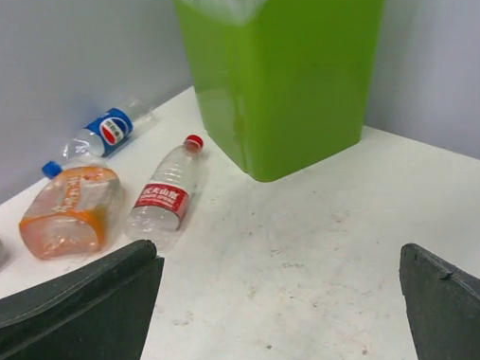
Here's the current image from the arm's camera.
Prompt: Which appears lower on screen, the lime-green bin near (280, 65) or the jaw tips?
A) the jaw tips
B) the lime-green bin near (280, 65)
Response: A) the jaw tips

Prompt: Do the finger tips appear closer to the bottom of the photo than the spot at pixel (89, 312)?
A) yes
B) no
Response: B) no

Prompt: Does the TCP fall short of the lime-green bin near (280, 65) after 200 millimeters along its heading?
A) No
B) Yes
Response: B) Yes

